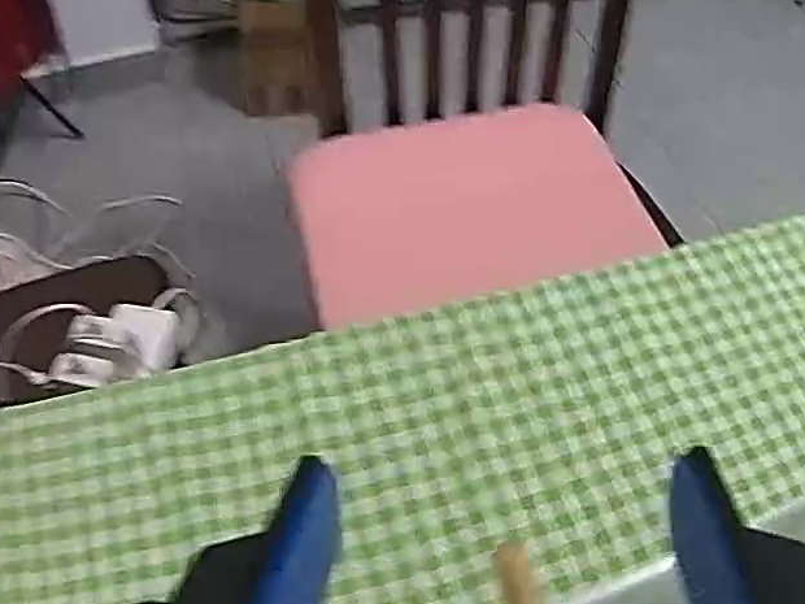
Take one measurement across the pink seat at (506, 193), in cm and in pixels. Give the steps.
Physical size ≈ 36.4 cm
Opposite edges: (304, 241), (618, 167)
Size in pixels = √((618 - 304)² + (241 - 167)²) = 323 px
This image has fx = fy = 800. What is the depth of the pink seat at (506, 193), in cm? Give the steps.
Depth = focal length · physical size / size in pixels = 800 · 36.4 / 323 = 90.2 cm
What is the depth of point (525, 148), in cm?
91.8
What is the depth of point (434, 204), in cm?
85.2
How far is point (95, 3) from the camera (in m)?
1.449
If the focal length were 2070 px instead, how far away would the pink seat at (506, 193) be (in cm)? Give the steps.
Depth = focal length · physical size / size in pixels = 2070 · 36.4 / 323 = 233.3 cm
